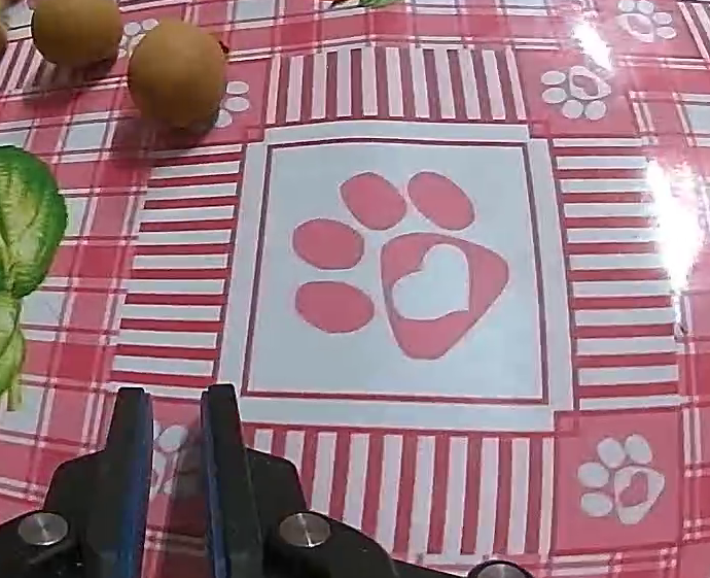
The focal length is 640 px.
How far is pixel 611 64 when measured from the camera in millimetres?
155

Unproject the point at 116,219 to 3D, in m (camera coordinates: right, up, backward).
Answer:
(-0.059, 0.017, -0.148)

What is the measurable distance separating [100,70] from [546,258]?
0.440ft

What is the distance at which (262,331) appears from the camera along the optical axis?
134 mm

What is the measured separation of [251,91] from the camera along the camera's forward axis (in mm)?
160

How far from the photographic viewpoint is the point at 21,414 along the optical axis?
0.13m

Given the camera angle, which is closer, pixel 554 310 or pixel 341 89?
pixel 554 310

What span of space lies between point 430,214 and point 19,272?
0.337 ft

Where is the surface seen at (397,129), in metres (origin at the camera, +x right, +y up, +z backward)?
(0.011, 0.038, -0.151)

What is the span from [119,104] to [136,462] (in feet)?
0.36

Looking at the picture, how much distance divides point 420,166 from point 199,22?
0.08 meters

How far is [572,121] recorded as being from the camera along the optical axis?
14.9 centimetres

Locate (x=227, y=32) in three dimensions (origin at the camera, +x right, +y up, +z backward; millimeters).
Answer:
(-34, 74, -170)

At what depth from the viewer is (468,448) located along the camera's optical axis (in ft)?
0.40

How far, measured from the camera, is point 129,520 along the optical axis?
0.264ft

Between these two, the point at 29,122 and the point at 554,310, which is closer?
the point at 554,310

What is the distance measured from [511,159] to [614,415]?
6.3cm

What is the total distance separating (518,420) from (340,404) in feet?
0.12

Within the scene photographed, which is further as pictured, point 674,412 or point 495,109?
point 495,109

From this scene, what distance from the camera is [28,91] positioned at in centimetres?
16.9

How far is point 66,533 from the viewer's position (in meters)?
0.07
